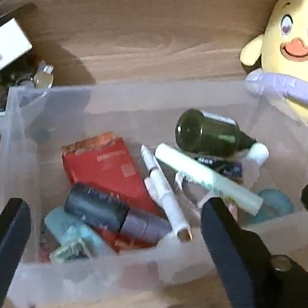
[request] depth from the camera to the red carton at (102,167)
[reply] About 24.8 centimetres
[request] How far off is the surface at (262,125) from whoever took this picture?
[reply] About 32.1 centimetres
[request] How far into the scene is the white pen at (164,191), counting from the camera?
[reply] About 23.1 centimetres
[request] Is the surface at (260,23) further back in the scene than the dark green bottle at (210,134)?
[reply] Yes
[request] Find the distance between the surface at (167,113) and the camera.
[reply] About 29.2 centimetres
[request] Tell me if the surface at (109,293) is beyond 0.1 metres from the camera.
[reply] Yes
